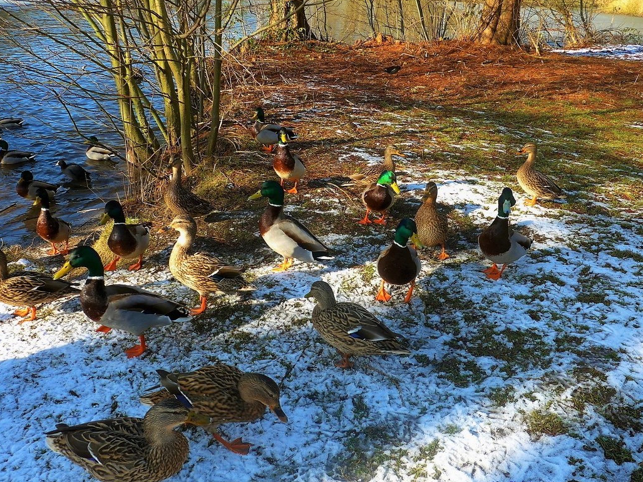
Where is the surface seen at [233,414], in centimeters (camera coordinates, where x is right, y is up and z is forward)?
(-60, -118, 291)

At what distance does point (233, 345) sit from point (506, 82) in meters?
10.6

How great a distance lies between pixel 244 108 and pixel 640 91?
9605 mm

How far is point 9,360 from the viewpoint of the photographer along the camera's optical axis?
11.5 ft

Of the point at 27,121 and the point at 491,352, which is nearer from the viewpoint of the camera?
the point at 491,352

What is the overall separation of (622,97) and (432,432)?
1064 cm

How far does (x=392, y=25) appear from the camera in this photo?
61.4ft

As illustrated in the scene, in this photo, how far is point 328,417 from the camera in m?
3.05

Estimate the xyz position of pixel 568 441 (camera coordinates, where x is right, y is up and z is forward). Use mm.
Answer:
(1625, -1319, 2823)

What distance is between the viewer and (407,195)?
6.15 m

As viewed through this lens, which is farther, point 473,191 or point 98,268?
point 473,191

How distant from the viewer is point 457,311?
4.01 m

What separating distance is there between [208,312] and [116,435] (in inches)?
62.4

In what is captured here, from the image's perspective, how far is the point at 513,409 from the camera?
120 inches

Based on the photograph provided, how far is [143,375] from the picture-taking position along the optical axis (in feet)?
11.0

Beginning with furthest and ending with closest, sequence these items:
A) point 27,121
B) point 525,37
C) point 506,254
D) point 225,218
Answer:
point 525,37
point 27,121
point 225,218
point 506,254

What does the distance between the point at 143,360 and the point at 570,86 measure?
11674 mm

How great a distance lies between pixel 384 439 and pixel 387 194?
3.05 metres

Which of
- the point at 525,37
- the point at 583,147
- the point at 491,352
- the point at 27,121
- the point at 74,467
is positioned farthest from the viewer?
the point at 525,37

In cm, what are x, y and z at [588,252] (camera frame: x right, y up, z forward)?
(295, -13, 477)

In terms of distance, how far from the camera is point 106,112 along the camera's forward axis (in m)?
5.88

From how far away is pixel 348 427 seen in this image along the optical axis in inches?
117

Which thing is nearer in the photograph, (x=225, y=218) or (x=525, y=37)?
(x=225, y=218)
